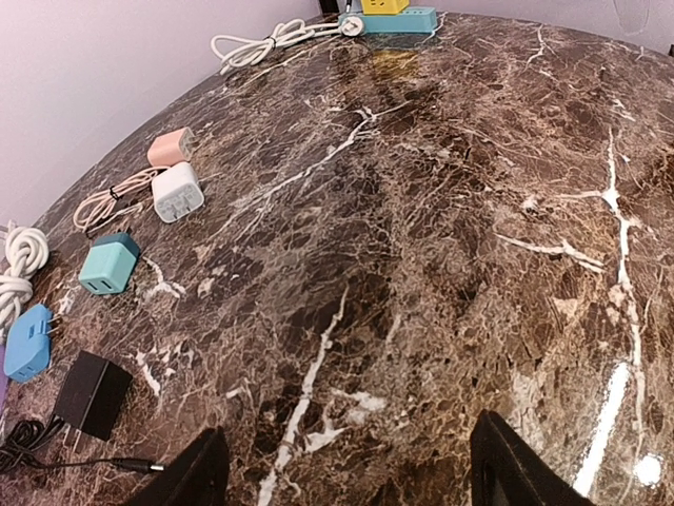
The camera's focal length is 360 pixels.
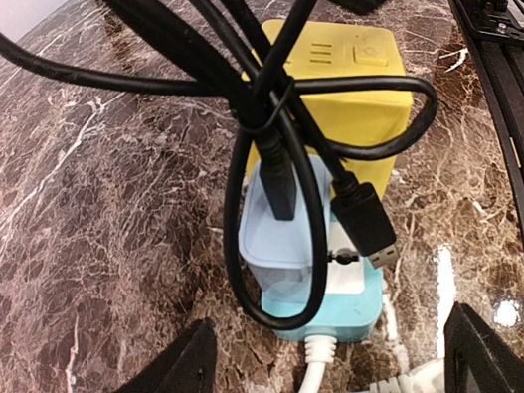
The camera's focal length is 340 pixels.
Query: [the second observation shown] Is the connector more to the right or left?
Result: right
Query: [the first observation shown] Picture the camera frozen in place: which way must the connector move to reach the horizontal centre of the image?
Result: right
